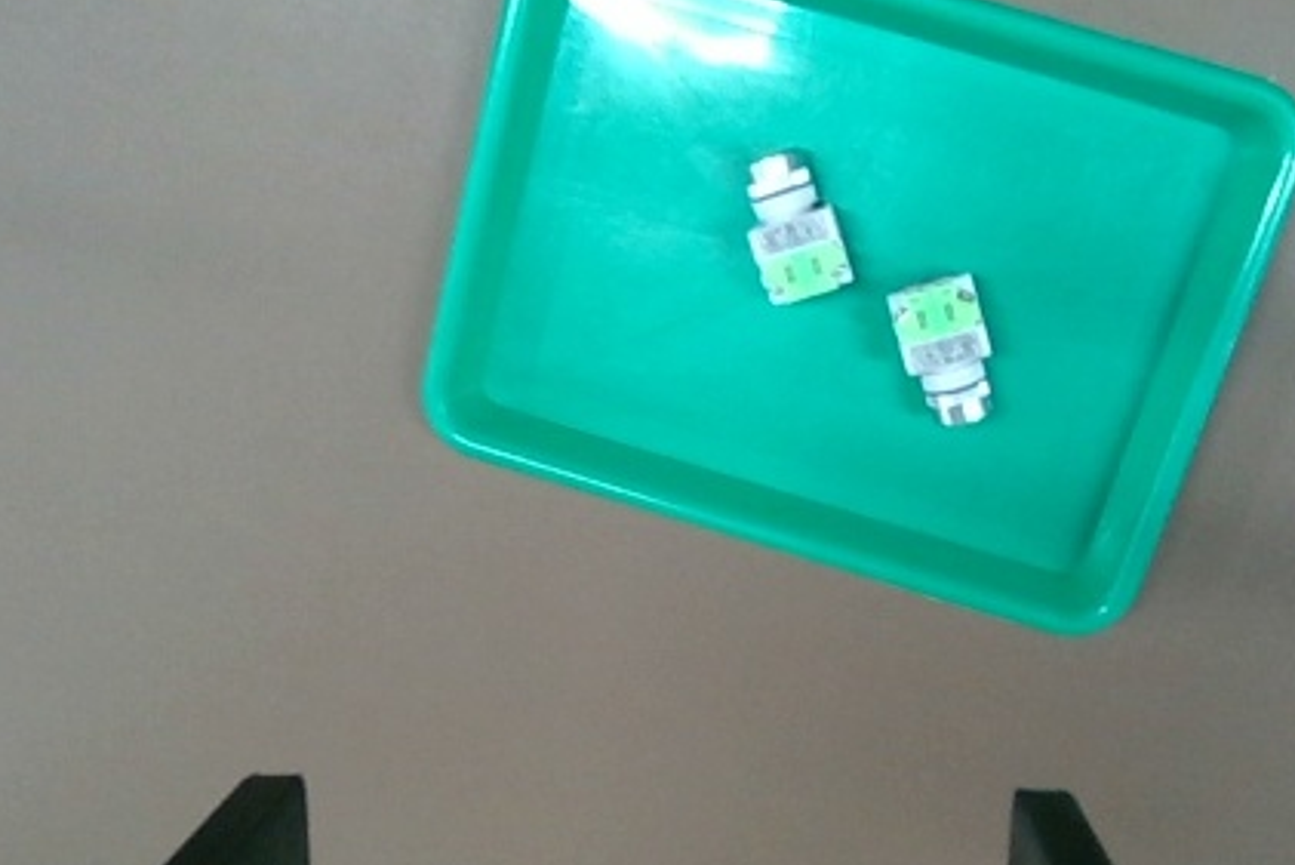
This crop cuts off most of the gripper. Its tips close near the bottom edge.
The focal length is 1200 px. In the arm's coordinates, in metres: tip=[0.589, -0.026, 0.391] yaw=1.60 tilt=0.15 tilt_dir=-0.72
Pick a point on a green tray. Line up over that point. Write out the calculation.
Green tray: at (1111, 180)
Where the gripper would land: (798, 374)
Error right in the image ≈ 0.138 m
Error up in the image ≈ 0.086 m
Image right, in the arm's axes = (cos(yaw), sin(yaw)) = (cos(1.60), sin(1.60)) = (-0.029, 1.000)
Image up, in the arm's axes = (-sin(yaw), cos(yaw)) = (-1.000, -0.029)
Move = error right × image right + error up × image up = 0.138 × (-0.029, 1.000) + 0.086 × (-1.000, -0.029) = (-0.090, 0.136) m
New position = tip + move = (0.589, -0.026) + (-0.090, 0.136) = (0.499, 0.110) m
Distance to move = √((-0.090)² + 0.136²) = 0.163 m
Already lined up (within 0.02 m)? 0.163 ≥ 0.02, so no
